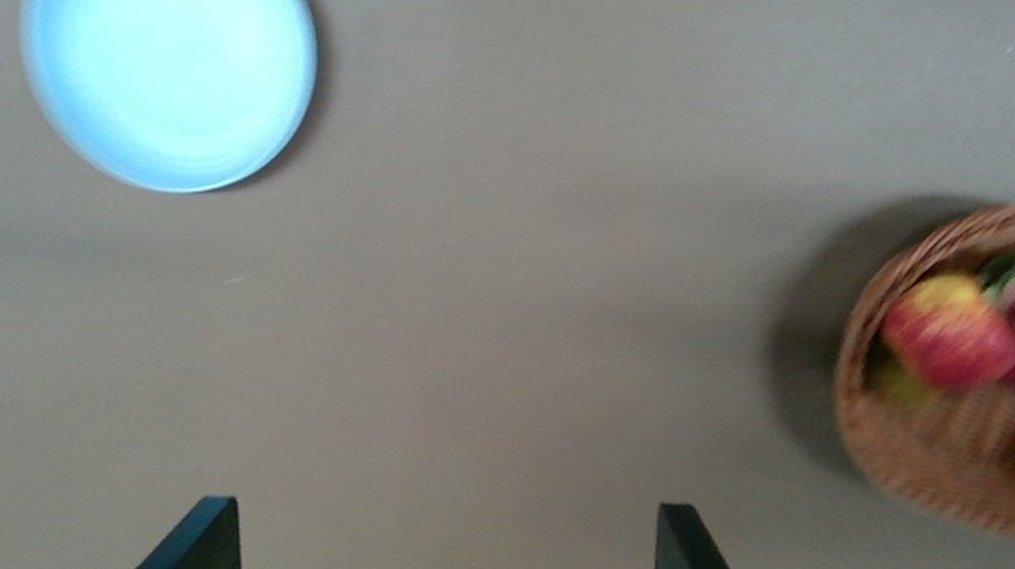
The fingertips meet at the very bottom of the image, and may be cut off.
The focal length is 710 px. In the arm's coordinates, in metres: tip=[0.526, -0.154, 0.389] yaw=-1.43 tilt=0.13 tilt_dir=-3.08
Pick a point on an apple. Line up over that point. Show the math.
Apple: pixel (950, 336)
Going straight down, the gripper lands at: (485, 245)
Gap right in the picture ≈ 0.290 m
Gap up in the picture ≈ -0.040 m
Picture right, in the arm's axes = (cos(yaw), sin(yaw)) = (cos(-1.43), sin(-1.43)) = (0.140, -0.990)
Picture up, in the arm's axes = (-sin(yaw), cos(yaw)) = (0.990, 0.140)
Move = gap right × picture right + gap up × picture up = 0.290 × (0.140, -0.990) + (-0.040) × (0.990, 0.140) = (0.001, -0.293) m
Goal = tip + move = (0.526, -0.154) + (0.001, -0.293) = (0.527, -0.447) m
Distance to move = √(0.001² + (-0.293)²) = 0.293 m
Lined up already (within 0.02 m)? 0.293 ≥ 0.02, so no
